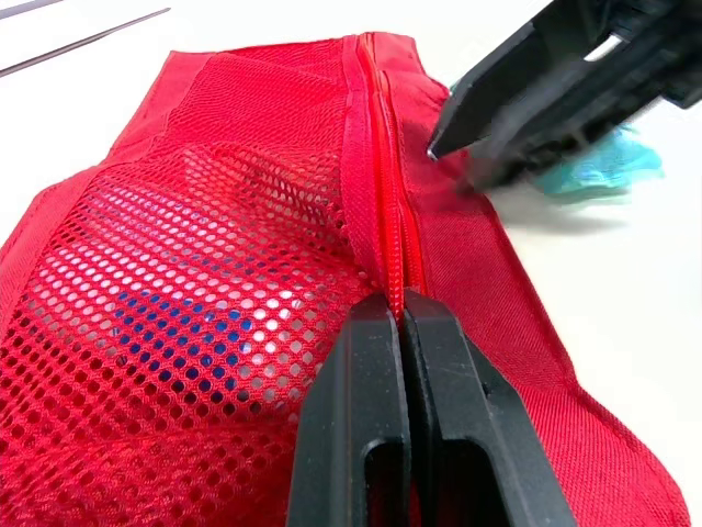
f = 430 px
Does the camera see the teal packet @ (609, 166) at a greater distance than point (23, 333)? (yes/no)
yes

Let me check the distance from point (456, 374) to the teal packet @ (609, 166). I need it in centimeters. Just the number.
13.2

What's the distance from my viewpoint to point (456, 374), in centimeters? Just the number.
6.4

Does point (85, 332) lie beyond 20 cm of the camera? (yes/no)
no

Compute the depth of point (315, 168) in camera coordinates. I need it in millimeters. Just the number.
145

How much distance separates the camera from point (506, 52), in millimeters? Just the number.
149

